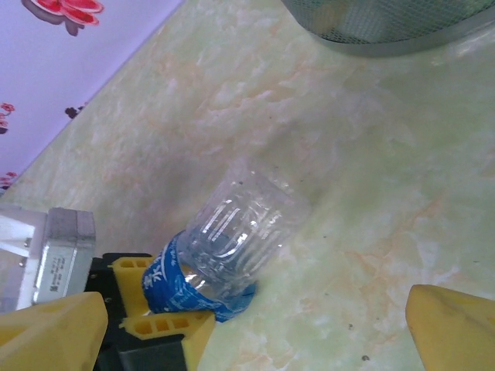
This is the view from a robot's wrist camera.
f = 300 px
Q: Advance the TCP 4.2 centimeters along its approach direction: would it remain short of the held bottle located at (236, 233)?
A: yes
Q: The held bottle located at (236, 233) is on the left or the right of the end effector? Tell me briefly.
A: It's left for the held bottle located at (236, 233).
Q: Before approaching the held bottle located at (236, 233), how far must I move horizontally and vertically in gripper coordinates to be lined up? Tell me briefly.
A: The gripper should go 1.1 centimeters left and 3.9 centimeters down.
